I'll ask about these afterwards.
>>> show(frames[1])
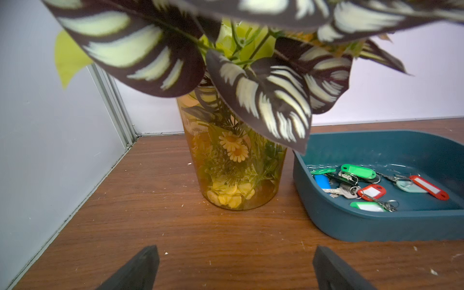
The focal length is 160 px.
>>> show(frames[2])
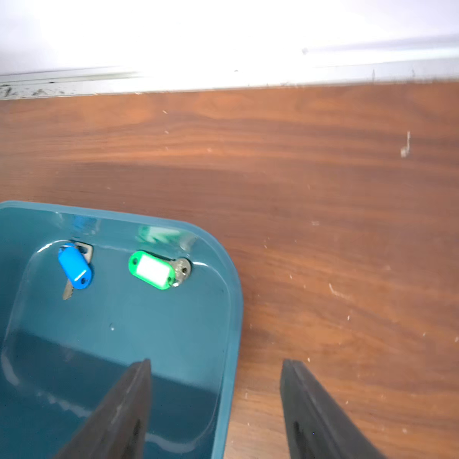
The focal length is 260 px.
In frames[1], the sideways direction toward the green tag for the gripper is right.
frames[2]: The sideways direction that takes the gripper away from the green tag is right.
